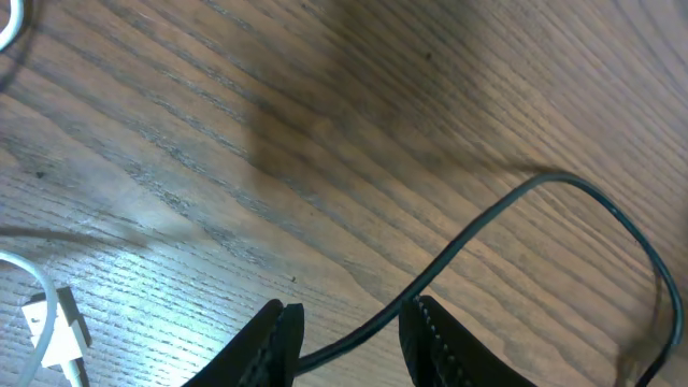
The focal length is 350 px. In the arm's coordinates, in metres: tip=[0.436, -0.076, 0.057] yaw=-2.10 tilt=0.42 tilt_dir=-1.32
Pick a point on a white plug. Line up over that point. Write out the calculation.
White plug: at (68, 342)
Going straight down, the gripper lands at: (301, 248)
Offset right in the picture ~ -0.092 m
Offset up in the picture ~ -0.032 m
Picture right, in the arm's axes = (cos(yaw), sin(yaw)) = (cos(-2.10), sin(-2.10)) = (-0.505, -0.863)
Picture up, in the arm's axes = (-sin(yaw), cos(yaw)) = (0.863, -0.505)
Move = offset right * picture right + offset up * picture up = -0.092 * (-0.505, -0.863) + (-0.032) * (0.863, -0.505) = (0.019, 0.096) m
Target = tip + move = (0.436, -0.076) + (0.019, 0.096) = (0.455, 0.020) m
Distance to move = sqrt(0.019**2 + 0.096**2) = 0.098 m
Lined up before the move (within 0.02 m)? 0.098 >= 0.02, so no
